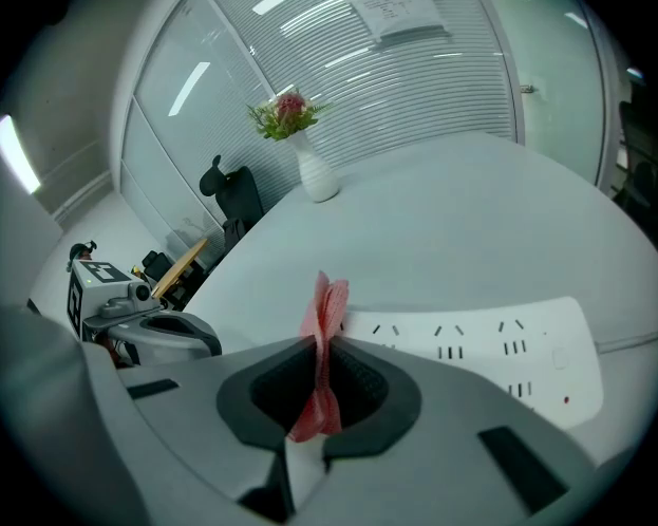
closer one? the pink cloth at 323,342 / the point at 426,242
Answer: The nearer one is the pink cloth at 323,342.
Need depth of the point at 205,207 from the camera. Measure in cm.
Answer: 133 cm or so.
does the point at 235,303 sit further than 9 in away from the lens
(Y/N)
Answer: Y.
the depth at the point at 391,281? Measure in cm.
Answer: Looks like 18 cm.
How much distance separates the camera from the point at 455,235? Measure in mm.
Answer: I'd estimate 177 mm.
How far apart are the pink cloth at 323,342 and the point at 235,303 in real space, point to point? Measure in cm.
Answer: The distance is about 27 cm.
